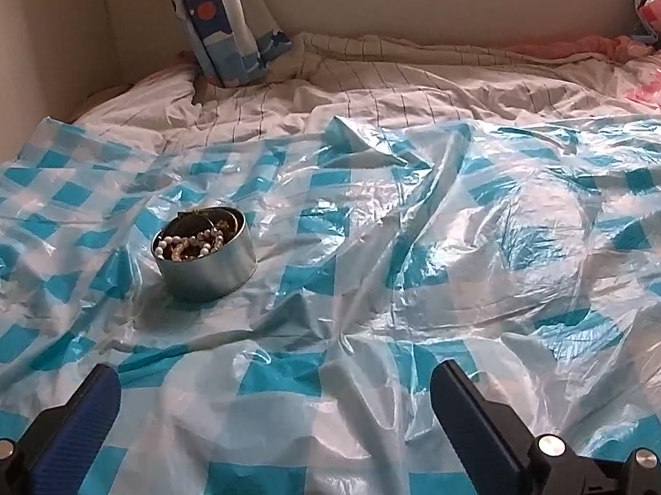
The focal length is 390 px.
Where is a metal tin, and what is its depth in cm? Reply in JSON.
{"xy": [209, 277], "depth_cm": 35.0}
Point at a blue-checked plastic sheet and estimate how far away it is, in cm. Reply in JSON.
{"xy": [278, 493], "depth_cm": 17.1}
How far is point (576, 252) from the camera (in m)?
0.260
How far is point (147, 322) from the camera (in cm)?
34.0
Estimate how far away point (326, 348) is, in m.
0.276
